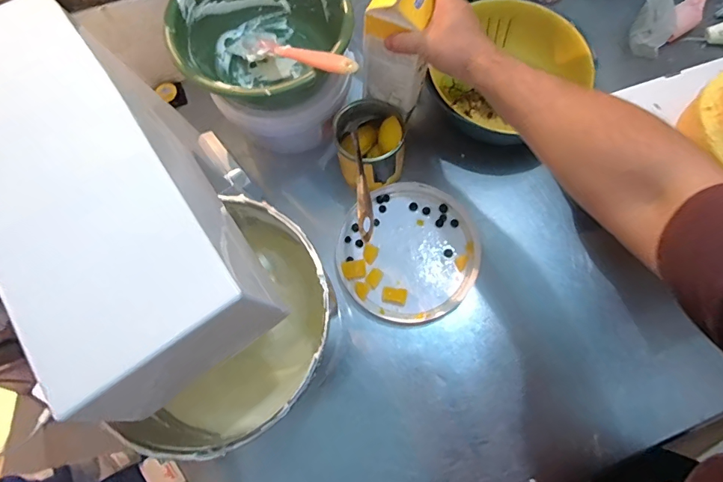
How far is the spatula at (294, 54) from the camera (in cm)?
54.4
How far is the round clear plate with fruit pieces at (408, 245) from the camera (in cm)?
63.5
